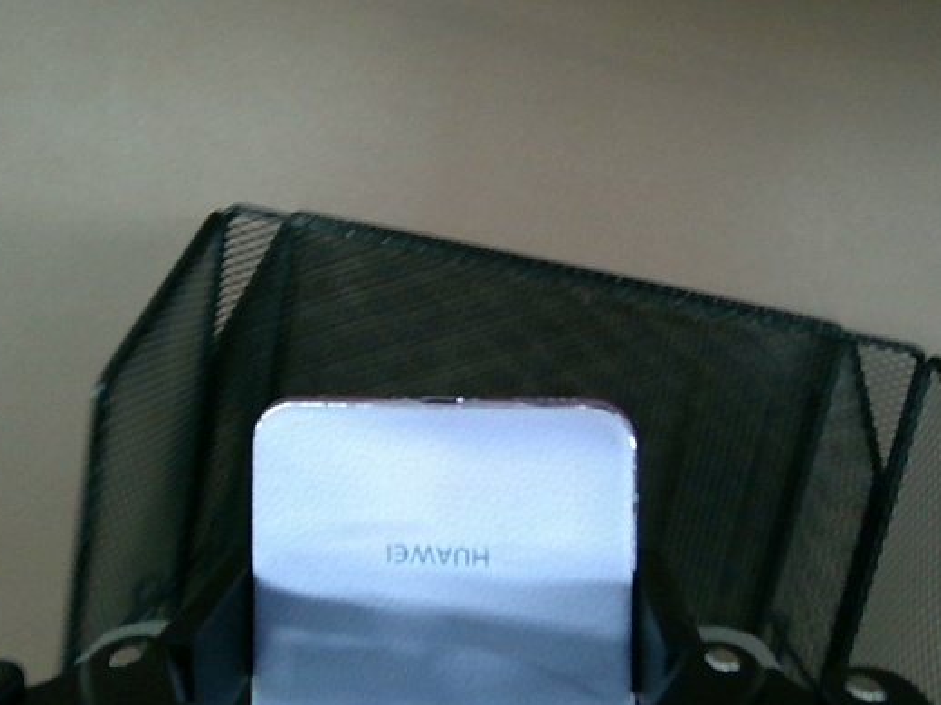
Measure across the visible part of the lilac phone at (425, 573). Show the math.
Physical size ≈ 7.3 cm
Opposite edges: (252, 573), (636, 573)
Apparent size = 636 - 252 = 384 px
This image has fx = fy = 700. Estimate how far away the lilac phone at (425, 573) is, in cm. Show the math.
Depth = focal length * physical size / apparent size = 700 * 7.3 / 384 = 13.3 cm
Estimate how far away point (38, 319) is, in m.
0.302
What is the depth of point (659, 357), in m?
0.303
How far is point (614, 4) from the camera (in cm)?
28.7
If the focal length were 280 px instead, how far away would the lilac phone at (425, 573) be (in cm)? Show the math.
Depth = focal length * physical size / apparent size = 280 * 7.3 / 384 = 5.3 cm
